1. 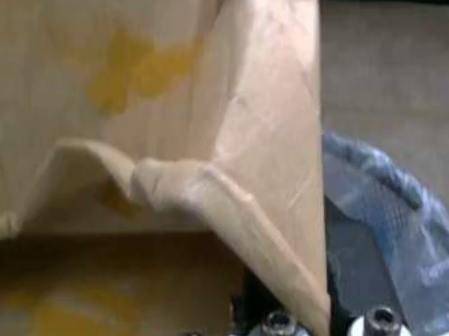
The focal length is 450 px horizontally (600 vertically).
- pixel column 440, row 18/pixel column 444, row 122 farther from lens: Pixel column 440, row 18
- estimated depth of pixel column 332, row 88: 130.7 centimeters
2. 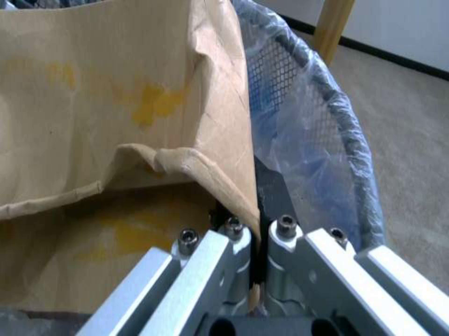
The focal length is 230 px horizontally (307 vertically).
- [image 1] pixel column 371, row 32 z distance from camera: 157.8 centimeters
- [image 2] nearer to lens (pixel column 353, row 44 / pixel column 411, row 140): Pixel column 411, row 140
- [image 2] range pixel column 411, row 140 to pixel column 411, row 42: 89.8 centimeters
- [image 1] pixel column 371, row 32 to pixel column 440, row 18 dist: 29.9 centimeters
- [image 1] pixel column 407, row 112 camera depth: 119.3 centimeters
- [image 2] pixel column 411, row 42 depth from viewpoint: 160.6 centimeters
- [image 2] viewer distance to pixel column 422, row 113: 127.4 centimeters
